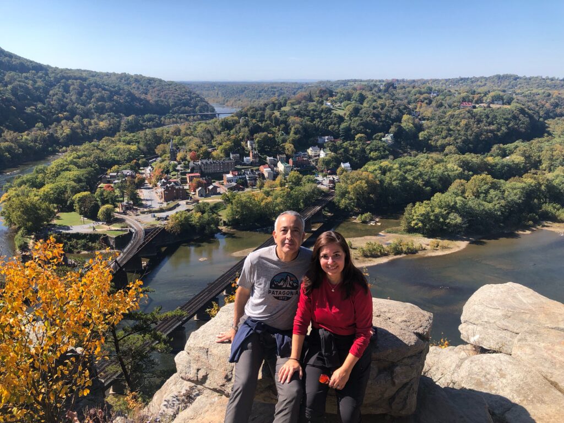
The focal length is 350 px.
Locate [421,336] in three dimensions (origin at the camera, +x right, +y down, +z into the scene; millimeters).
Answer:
(1986, 1783, 5004)

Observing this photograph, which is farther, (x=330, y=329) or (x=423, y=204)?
(x=423, y=204)

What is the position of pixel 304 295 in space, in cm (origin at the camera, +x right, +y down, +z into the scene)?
(25, 93, 391)

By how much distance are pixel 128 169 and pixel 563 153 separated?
65.0 meters

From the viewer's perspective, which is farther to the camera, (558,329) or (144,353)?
(144,353)

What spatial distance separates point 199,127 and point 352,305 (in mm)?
73512

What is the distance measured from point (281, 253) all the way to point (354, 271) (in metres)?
0.88

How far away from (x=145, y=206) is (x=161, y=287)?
1607cm

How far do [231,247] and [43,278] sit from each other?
88.7 feet

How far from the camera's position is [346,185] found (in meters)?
41.0

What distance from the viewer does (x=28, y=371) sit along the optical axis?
422cm

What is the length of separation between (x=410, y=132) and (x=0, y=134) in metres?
78.1

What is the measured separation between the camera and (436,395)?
510 centimetres

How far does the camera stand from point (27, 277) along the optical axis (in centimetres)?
457

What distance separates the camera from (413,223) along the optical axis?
33.2 m

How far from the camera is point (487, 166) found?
161 feet

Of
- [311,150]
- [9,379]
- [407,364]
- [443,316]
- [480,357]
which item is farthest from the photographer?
[311,150]

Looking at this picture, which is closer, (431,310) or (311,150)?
(431,310)

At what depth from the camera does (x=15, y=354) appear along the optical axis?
401 cm

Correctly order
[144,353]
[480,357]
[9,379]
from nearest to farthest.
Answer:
[9,379] < [480,357] < [144,353]

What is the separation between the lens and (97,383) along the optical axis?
10.1 meters

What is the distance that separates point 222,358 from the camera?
15.9ft

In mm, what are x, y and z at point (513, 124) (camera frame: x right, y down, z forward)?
(48847, -18412, 74188)
